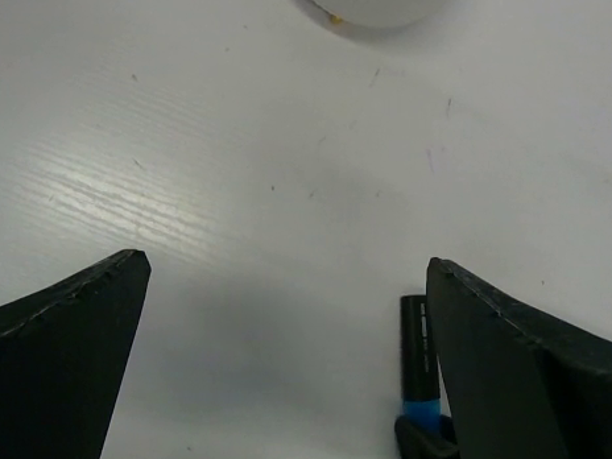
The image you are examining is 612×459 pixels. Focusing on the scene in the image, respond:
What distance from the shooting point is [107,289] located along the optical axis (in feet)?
0.402

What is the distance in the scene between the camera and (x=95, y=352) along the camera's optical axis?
117 mm

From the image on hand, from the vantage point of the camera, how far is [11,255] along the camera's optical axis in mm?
306

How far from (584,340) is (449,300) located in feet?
0.138

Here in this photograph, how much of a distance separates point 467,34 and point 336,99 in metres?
0.129

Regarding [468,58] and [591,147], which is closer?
[468,58]

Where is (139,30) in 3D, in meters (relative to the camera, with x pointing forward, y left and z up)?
(0.332, 0.109, 0.130)

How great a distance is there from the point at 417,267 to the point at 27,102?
0.283 meters

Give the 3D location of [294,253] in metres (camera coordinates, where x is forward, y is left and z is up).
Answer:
(0.357, 0.008, -0.016)

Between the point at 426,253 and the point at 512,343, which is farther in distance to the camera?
the point at 426,253

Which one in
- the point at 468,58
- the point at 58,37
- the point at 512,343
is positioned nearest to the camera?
the point at 512,343

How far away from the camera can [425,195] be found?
389 millimetres

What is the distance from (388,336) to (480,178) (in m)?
0.143

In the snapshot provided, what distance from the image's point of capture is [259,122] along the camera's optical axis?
0.354m

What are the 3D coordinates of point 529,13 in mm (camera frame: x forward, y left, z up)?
(426, -188, 182)

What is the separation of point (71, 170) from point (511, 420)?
29.8 centimetres

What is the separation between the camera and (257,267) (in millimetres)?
349

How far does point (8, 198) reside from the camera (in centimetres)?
30.6

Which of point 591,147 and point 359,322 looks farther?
point 591,147

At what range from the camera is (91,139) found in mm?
321

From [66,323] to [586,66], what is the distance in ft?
1.556

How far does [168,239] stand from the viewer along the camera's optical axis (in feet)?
1.091

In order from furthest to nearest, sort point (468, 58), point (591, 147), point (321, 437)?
1. point (591, 147)
2. point (468, 58)
3. point (321, 437)
